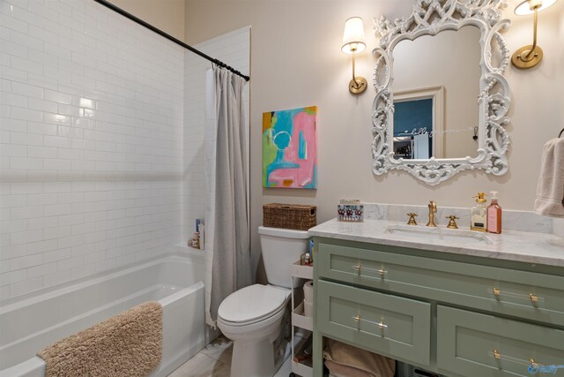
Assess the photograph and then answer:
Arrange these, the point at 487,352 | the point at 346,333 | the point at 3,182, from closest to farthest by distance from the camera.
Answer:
1. the point at 487,352
2. the point at 346,333
3. the point at 3,182

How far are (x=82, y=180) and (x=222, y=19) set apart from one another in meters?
1.80

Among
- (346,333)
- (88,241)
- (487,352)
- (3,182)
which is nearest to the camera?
(487,352)

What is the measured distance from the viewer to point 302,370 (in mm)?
1509

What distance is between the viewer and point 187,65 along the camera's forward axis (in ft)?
8.61

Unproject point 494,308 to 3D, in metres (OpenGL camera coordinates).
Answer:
(0.80, -0.45, -0.97)

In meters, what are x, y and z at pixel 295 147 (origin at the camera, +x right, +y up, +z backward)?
(0.10, 0.31, -1.97)

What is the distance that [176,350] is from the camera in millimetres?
1683

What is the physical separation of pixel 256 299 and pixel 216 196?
0.75 metres

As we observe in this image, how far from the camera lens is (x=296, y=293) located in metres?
1.71

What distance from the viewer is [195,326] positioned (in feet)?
5.95

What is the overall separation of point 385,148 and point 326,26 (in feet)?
3.22

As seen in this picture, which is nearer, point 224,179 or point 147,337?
point 147,337

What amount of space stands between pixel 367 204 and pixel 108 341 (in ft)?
5.27

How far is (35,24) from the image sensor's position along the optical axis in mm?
1631

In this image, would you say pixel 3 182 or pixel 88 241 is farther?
pixel 88 241

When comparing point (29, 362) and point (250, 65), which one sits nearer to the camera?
point (29, 362)

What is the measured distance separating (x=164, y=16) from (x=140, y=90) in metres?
0.80

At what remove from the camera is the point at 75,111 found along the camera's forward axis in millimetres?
1823

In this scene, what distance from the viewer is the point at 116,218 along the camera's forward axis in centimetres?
209

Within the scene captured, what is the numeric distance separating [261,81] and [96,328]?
194 centimetres

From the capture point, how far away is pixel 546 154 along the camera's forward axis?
109 cm

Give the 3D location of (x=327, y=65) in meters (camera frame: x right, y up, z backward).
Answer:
(0.32, 0.88, -1.86)
